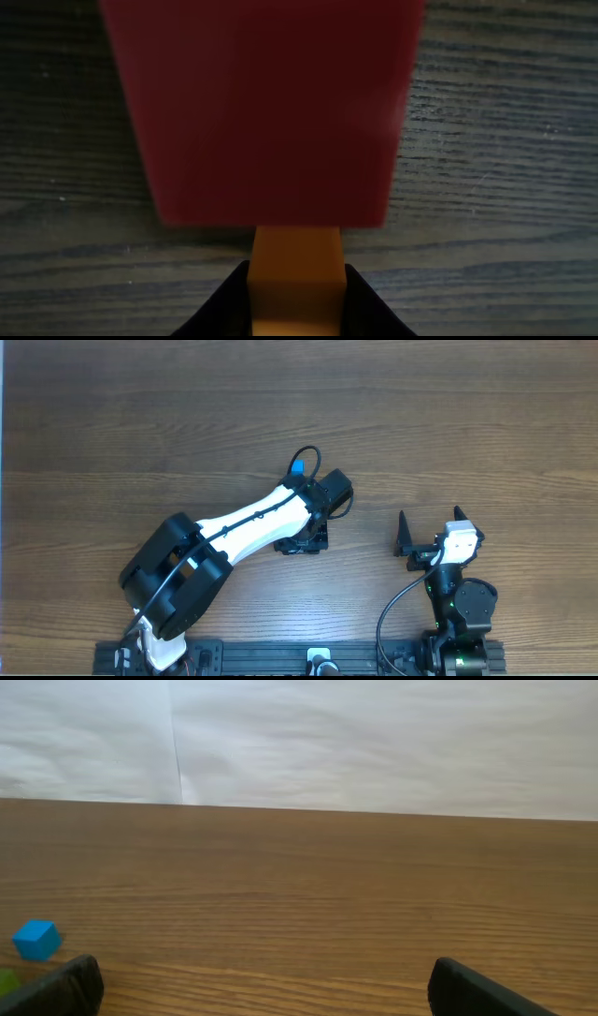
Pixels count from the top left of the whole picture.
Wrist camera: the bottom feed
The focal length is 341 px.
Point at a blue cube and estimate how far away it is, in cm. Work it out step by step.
Location: (35, 941)
Opposite edges: (28, 922), (47, 960)
Span in pixels = √((47 − 28)² + (960 − 922)²) = 42 px
Actual span ≈ 4.2 cm
Depth = focal length × actual span / span in pixels = 341 × 4.2 / 42 = 34.1 cm
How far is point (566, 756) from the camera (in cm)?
53.4
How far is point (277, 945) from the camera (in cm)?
34.4
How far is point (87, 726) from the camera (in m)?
0.597
